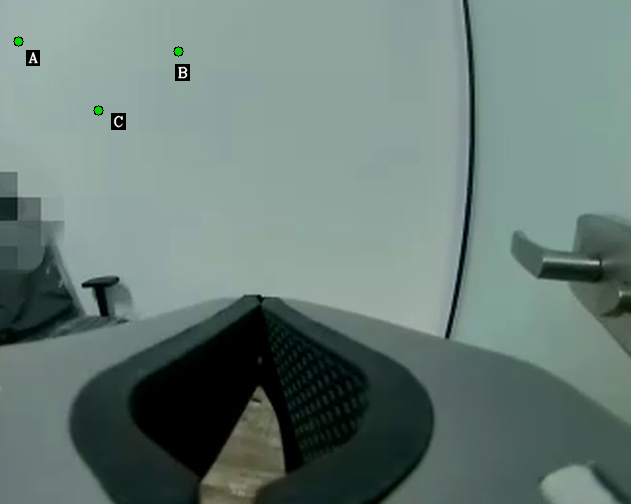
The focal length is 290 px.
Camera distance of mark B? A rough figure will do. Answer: Approx. 83 cm
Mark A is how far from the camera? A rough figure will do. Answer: Approx. 77 cm
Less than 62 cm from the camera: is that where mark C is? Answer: No
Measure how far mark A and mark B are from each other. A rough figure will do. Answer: Approx. 104 cm
